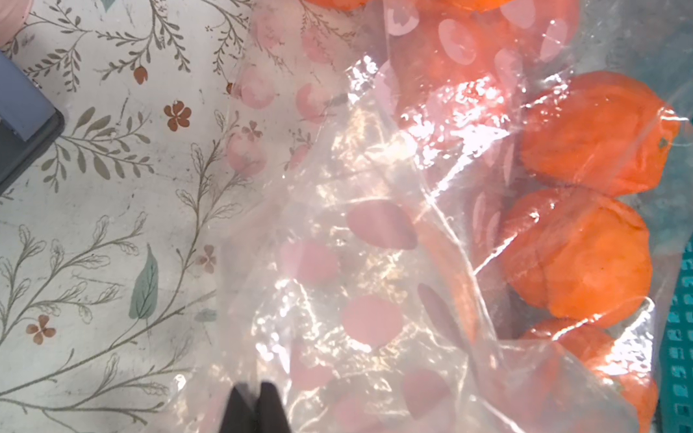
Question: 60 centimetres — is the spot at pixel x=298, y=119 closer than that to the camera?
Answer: yes

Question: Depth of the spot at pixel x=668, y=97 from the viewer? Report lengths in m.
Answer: 0.291 metres

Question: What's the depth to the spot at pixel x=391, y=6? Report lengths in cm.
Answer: 22.3 centimetres

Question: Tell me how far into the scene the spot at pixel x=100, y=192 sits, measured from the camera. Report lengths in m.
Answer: 0.211 metres

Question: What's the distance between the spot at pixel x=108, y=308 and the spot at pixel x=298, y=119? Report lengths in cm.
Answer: 14.9 centimetres

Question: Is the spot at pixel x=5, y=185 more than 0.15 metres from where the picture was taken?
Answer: yes

